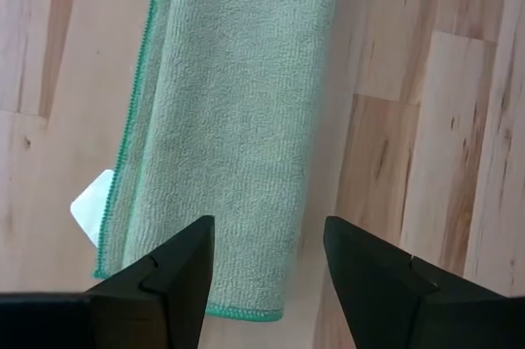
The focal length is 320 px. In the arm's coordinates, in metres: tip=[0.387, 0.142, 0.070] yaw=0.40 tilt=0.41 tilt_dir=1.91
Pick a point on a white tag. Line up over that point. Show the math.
White tag: at (94, 205)
Where the gripper would land: (260, 217)
Error right in the image ≈ -0.096 m
Error up in the image ≈ 0.007 m
Image right, in the arm's axes = (cos(yaw), sin(yaw)) = (cos(0.40), sin(0.40)) = (0.921, 0.389)
Image up, in the arm's axes = (-sin(yaw), cos(yaw)) = (-0.389, 0.921)
Move = error right × image right + error up × image up = -0.096 × (0.921, 0.389) + 0.007 × (-0.389, 0.921) = (-0.091, -0.031) m
New position = tip + move = (0.387, 0.142) + (-0.091, -0.031) = (0.296, 0.111) m
Distance to move = √((-0.091)² + (-0.031)²) = 0.096 m
Lined up already (within 0.02 m)? 0.096 ≥ 0.02, so no
